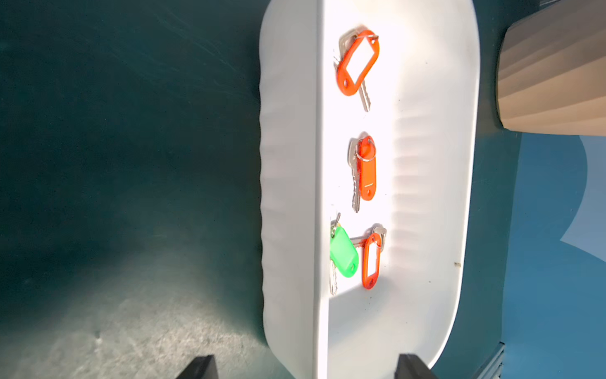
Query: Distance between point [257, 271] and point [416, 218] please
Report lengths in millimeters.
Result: Approximately 135 millimeters.
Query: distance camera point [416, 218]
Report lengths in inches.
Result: Approximately 8.9 inches.
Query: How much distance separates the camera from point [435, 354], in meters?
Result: Approximately 0.201 meters.
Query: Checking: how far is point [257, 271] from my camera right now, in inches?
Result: Approximately 6.7 inches.
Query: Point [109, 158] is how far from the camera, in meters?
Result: Approximately 0.118 meters.
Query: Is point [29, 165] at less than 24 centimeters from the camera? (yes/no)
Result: Yes.
